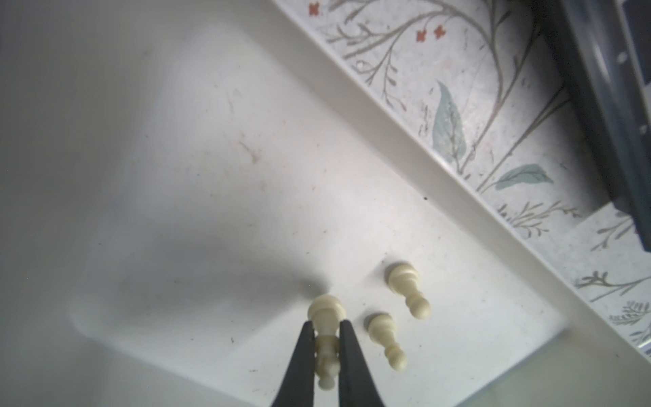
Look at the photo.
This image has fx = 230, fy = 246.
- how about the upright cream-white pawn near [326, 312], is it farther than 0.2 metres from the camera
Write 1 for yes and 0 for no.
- 0
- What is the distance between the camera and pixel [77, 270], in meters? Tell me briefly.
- Looks like 0.109 metres.
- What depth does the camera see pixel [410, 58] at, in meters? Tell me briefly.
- 0.085 metres or so.
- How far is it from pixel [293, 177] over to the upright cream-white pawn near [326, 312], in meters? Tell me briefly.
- Estimated: 0.056 metres.
